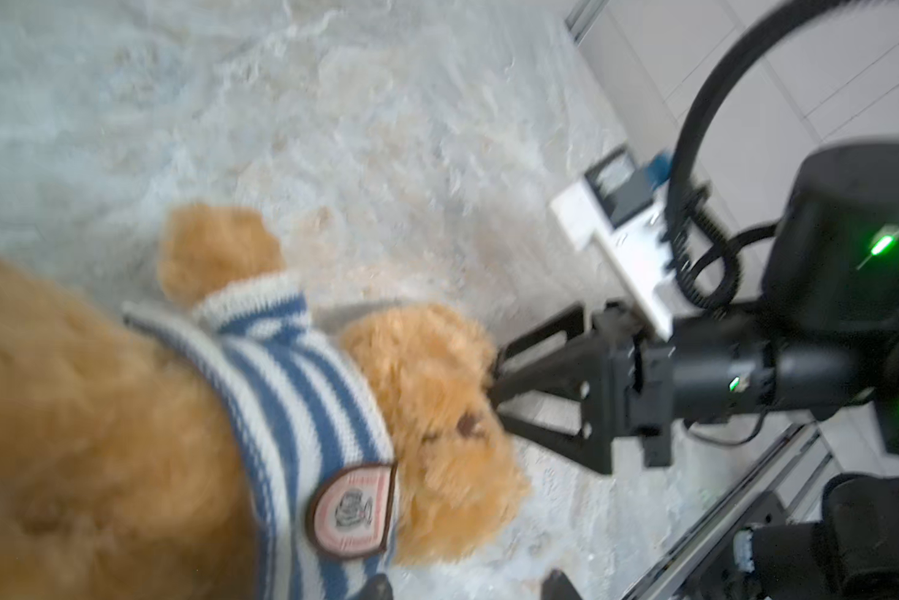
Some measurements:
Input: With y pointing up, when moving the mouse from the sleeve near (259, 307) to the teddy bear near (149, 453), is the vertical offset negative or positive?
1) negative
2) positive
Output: 1)
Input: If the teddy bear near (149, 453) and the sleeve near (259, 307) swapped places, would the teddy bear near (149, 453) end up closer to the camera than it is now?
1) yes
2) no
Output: 2)
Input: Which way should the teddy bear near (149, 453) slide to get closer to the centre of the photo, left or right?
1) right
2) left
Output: 1)
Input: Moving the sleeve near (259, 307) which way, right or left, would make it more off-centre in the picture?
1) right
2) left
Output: 2)
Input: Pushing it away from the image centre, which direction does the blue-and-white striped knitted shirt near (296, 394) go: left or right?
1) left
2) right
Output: 1)
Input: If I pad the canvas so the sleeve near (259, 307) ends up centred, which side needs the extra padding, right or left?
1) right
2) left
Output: 2)
